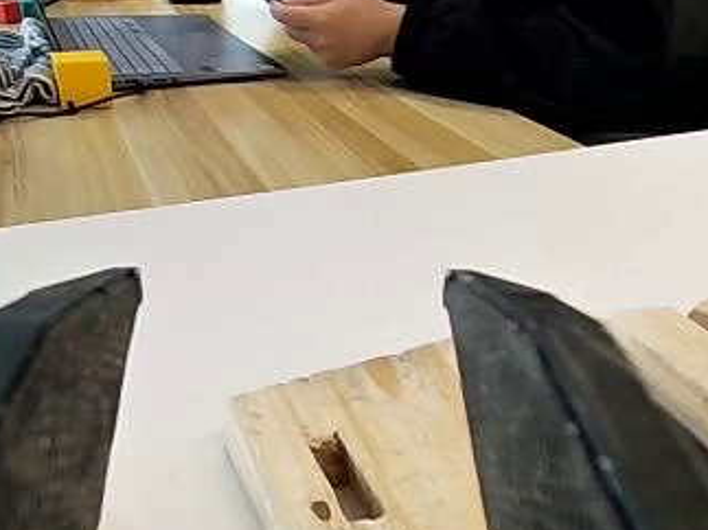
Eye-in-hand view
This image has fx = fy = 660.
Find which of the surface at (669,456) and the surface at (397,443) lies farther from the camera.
the surface at (397,443)
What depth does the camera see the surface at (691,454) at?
6.6 cm
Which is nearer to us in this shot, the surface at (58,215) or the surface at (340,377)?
the surface at (340,377)
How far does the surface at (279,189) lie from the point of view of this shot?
46.2 cm
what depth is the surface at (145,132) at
52.6 cm
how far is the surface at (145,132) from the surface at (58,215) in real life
14.6 cm
